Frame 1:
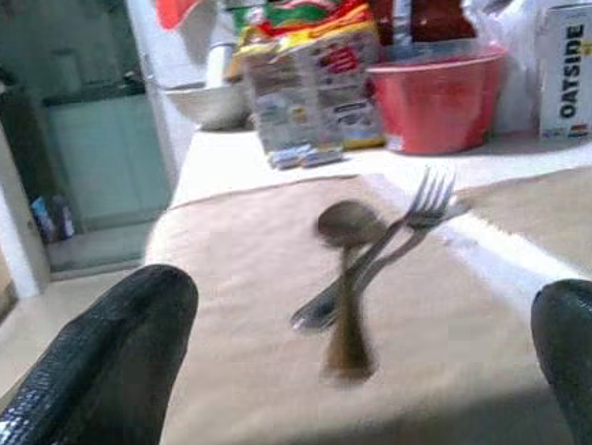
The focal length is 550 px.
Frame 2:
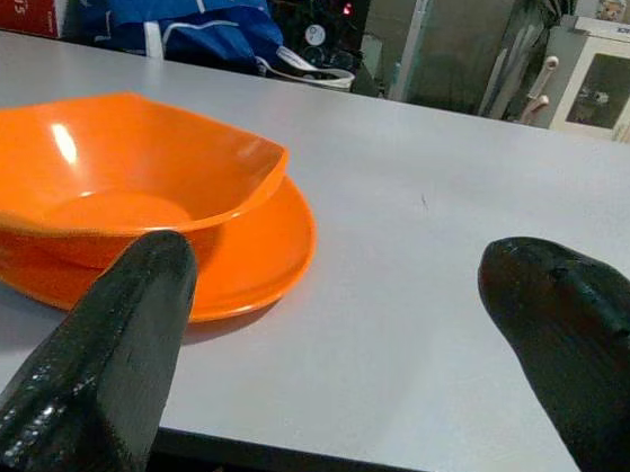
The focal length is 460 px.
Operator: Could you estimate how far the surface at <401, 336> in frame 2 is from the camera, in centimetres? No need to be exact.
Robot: ~25 cm
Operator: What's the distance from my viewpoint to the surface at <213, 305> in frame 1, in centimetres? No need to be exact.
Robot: ~27 cm
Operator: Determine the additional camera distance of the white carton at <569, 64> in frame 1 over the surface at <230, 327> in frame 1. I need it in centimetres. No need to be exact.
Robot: ~20 cm
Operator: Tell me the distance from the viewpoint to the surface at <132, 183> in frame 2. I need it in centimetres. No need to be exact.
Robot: ~31 cm
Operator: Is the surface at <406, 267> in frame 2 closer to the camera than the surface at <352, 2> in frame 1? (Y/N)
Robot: Y
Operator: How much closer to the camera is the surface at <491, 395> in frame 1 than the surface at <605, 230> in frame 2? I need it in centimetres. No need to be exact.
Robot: 25 cm
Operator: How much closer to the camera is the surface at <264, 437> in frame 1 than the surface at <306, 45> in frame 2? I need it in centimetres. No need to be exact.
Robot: 84 cm
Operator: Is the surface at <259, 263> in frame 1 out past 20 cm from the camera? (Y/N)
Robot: Y
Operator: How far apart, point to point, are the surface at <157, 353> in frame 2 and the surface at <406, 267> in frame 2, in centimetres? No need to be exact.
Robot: ~24 cm
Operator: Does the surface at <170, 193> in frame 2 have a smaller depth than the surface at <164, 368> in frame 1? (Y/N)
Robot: N
